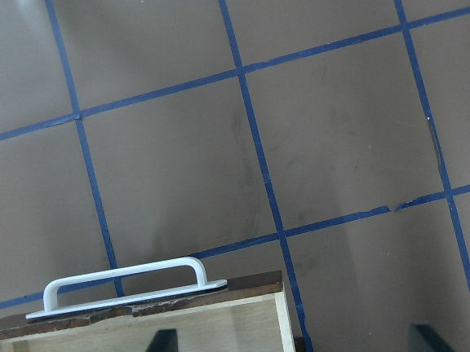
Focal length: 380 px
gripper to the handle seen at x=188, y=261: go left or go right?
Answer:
Left
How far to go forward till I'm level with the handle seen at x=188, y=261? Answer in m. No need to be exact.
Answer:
0.22 m
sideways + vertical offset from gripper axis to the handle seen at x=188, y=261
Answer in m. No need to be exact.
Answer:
Left by 0.09 m / down by 0.03 m
